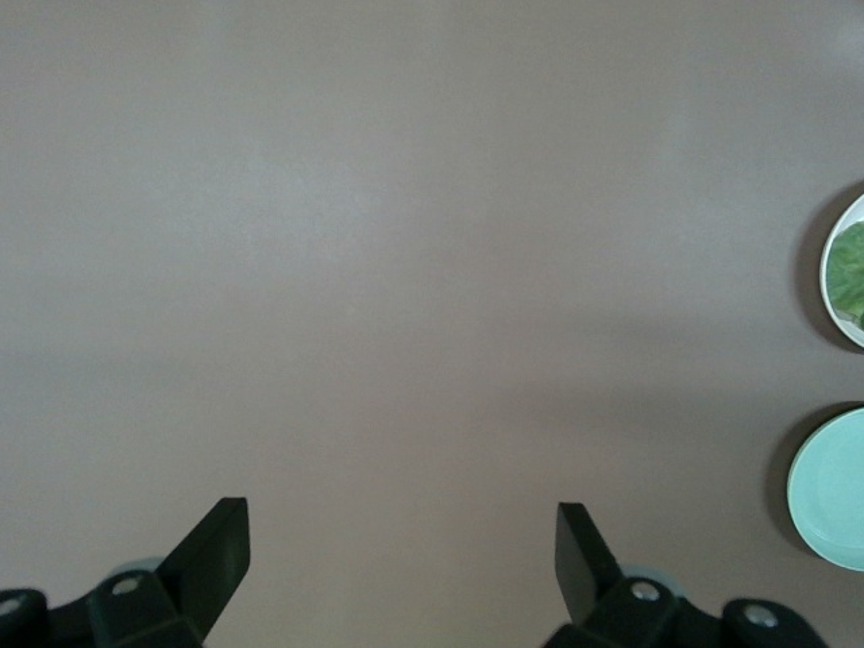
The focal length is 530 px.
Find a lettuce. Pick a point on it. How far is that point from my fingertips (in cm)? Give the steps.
Where the fingertips would meet: at (403, 527), depth ≈ 16.4 cm
Lettuce: at (844, 277), depth ≈ 56.4 cm
Ahead = object depth − fingertip depth = 56.4 − 16.4 = 40.0 cm
Right of the fingertips ≈ 45.5 cm
Down from the fingertips ≈ -11.9 cm
Total distance = √(ahead² + right² + down²) = √(40.0² + 45.5² + (-11.9)²) = 61.7 cm
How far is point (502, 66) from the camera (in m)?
0.562
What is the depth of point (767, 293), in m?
0.584
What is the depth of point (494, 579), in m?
0.651
